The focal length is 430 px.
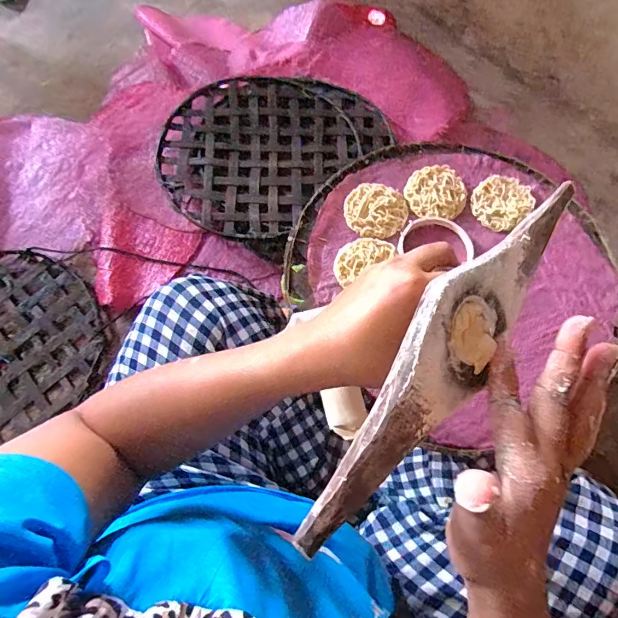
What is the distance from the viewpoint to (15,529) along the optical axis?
8.15 inches

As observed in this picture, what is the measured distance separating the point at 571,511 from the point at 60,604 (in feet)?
1.35

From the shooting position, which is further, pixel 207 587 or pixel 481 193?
pixel 481 193

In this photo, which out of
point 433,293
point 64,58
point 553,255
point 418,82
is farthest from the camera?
point 64,58

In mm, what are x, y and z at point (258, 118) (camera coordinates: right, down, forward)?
(-94, -364, 826)

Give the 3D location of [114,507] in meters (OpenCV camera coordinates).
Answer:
(-0.124, 0.127, 0.277)

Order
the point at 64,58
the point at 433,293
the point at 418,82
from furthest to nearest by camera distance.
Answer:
the point at 64,58 > the point at 418,82 > the point at 433,293

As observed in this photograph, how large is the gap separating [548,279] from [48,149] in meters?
0.92

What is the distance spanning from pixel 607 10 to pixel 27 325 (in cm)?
113.2

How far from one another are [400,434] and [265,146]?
2.325 feet

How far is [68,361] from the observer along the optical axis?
683 millimetres

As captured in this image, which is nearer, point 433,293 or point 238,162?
point 433,293

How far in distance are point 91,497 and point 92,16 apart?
122.0 cm

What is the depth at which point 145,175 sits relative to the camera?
80.1 cm

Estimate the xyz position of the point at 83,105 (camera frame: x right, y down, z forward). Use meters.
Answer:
(-0.515, -0.466, 1.015)

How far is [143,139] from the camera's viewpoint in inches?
32.99

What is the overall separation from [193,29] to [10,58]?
1.329ft

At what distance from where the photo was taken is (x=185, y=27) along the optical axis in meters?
0.99

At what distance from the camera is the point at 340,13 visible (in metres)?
0.94

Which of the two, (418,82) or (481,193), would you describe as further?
(418,82)

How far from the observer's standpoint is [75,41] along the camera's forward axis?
104.8cm

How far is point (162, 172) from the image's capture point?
770mm

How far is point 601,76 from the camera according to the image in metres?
0.80
